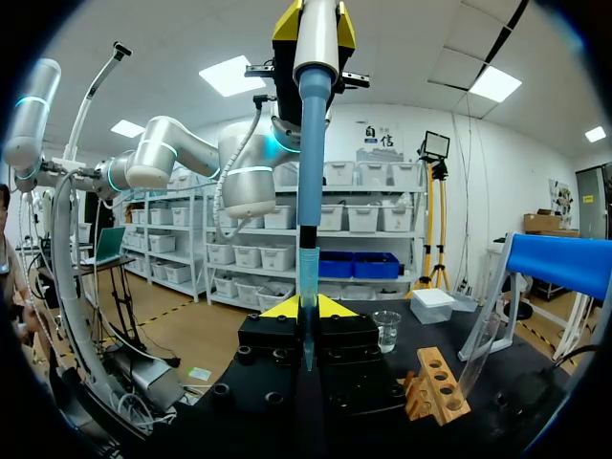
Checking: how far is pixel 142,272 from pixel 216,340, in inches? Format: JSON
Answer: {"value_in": 94.1}
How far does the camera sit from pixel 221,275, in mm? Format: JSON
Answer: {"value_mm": 2410}
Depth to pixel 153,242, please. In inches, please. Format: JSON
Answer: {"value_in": 94.2}
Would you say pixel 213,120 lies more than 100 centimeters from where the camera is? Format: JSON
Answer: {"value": true}
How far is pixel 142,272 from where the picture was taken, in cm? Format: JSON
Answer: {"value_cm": 254.2}
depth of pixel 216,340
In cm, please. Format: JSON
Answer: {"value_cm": 141.0}
